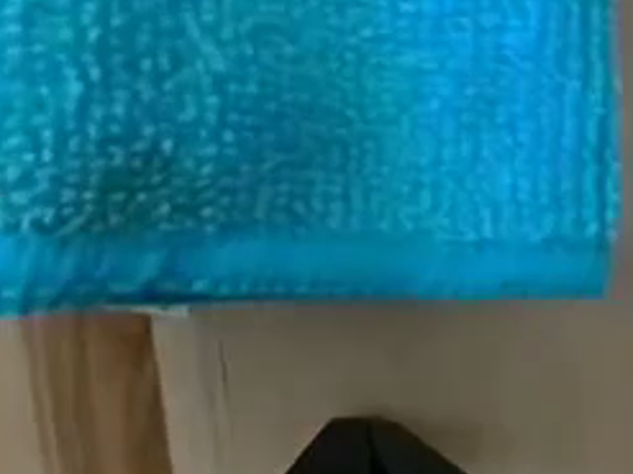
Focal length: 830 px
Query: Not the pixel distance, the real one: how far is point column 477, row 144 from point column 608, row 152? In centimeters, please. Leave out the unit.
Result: 1.3
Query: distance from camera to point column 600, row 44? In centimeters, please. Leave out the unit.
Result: 8.3
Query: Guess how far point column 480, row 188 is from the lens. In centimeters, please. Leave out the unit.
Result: 8.3
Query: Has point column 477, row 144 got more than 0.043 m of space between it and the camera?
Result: Yep.
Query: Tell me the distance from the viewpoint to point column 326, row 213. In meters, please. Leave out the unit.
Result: 0.083
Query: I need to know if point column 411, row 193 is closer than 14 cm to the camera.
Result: Yep.
